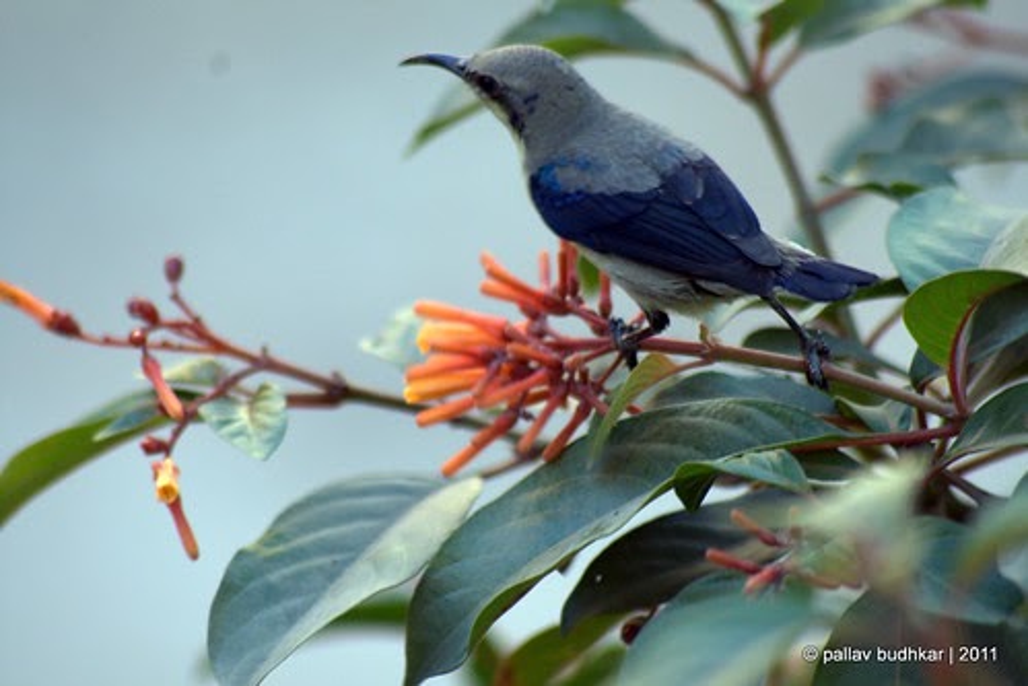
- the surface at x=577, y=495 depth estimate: 41.2 centimetres
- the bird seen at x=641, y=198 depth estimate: 46.5 centimetres
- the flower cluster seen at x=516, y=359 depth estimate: 42.7 centimetres
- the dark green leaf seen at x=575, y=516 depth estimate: 40.8 centimetres
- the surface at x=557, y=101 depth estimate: 49.5 centimetres
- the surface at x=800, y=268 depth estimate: 44.1 centimetres
